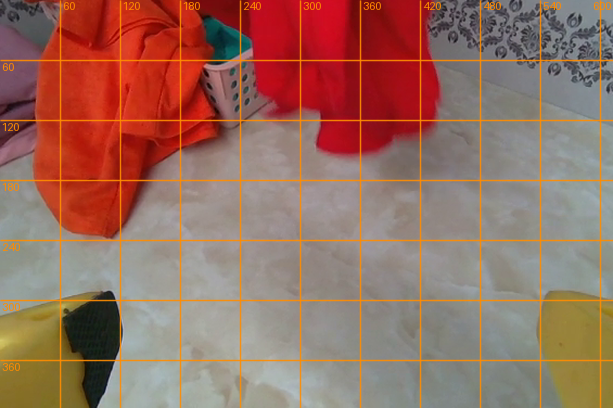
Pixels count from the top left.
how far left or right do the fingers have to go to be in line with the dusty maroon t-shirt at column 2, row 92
30.8 centimeters left

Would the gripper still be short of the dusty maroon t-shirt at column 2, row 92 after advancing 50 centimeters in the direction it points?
No

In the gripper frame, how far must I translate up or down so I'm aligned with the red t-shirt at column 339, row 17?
4.8 centimeters up

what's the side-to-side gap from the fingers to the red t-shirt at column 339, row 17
0.4 centimeters right

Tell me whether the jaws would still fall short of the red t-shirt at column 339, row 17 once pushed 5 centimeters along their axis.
Yes

